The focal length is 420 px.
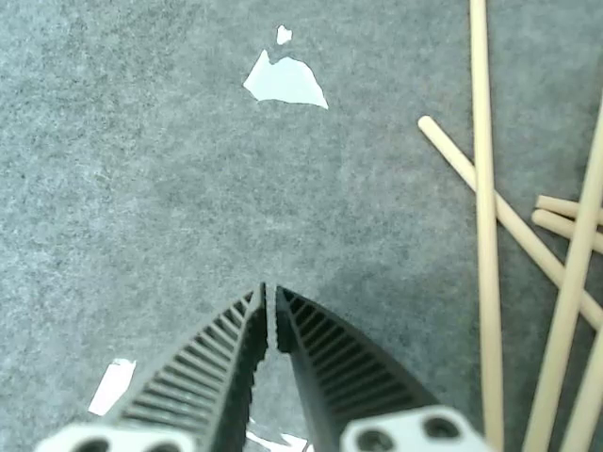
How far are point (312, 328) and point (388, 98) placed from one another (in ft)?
0.29

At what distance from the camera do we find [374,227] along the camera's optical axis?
5.70 inches

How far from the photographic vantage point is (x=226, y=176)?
0.16 metres

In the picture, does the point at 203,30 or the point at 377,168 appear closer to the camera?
the point at 377,168

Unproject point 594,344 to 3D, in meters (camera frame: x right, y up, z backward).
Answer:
(0.087, -0.035, -0.126)

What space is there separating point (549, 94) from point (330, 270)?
0.09m

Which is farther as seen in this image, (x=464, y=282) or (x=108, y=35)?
(x=108, y=35)

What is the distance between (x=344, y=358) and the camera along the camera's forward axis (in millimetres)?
98

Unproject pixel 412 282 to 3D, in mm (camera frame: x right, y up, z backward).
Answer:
(37, -18, -139)

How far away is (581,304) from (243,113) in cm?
13.0

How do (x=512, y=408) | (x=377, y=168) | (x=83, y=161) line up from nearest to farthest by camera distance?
(x=512, y=408)
(x=377, y=168)
(x=83, y=161)

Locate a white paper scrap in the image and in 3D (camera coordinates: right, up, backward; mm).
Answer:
[285, 79], at (-5, 56, -162)

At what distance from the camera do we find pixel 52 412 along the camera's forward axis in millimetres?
153

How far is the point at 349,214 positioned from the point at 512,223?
0.05 meters

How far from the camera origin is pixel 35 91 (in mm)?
183

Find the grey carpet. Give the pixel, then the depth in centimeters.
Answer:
[142, 188], 16.4 centimeters

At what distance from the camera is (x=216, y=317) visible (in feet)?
0.37

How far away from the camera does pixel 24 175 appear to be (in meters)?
0.18

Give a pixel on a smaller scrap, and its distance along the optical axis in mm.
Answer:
(111, 384), 151 mm

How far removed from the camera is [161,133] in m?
0.17
